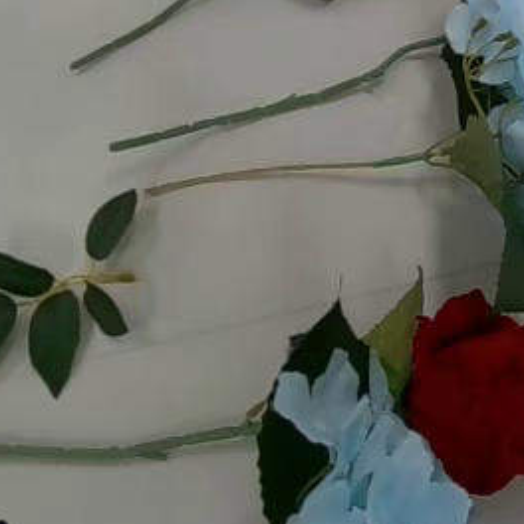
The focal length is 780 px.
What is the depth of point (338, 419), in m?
0.280
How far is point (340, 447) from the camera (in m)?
0.268
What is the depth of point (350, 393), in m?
0.295
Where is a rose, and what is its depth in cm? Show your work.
Pixel: (487, 397)
Endpoints: (453, 299), (509, 481)
Size in the image = sqrt((509 - 453)**2 + (481 - 299)**2) = 190 px
Physical size ~ 7.9 cm
Depth = focal length * physical size / size in the image = 780 * 7.9 / 190 = 32.4 cm
